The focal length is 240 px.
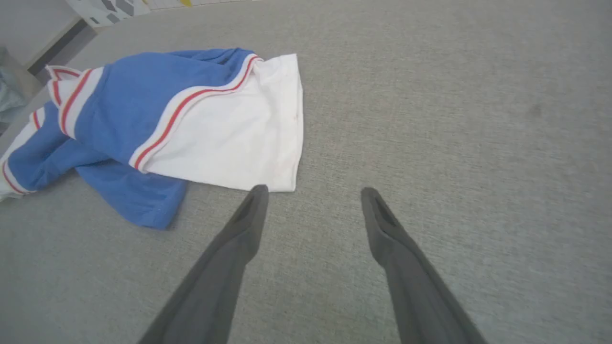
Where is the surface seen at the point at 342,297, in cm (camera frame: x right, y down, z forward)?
(2.4, 8.0, 14.9)

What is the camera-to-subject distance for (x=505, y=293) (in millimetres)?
129

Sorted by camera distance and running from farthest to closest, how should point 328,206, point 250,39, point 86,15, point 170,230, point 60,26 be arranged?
point 60,26, point 86,15, point 250,39, point 170,230, point 328,206

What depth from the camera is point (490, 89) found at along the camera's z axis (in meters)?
0.18

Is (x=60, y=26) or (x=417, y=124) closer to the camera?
(x=417, y=124)

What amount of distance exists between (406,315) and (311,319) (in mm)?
104

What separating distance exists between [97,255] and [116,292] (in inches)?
1.66

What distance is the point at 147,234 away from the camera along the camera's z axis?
7.82 inches

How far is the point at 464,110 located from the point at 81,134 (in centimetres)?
32.9

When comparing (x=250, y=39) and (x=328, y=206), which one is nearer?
(x=328, y=206)

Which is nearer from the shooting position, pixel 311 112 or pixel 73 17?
pixel 311 112

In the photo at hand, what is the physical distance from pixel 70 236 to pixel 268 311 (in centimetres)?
21.0

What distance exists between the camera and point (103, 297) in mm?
186

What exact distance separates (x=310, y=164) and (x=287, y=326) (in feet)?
0.37

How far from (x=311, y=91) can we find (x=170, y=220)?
16.7 cm

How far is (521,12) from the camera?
0.22 metres

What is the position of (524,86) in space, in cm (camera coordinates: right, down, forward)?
(17.5, -6.8, 18.1)

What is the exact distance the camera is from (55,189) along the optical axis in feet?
0.80

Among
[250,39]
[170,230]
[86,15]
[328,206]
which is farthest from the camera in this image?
[86,15]

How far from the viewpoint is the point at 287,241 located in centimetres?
16.8

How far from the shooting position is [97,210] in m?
0.22

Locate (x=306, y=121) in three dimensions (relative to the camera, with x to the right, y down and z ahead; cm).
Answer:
(0.1, -4.3, 20.5)

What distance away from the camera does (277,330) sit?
0.497 ft
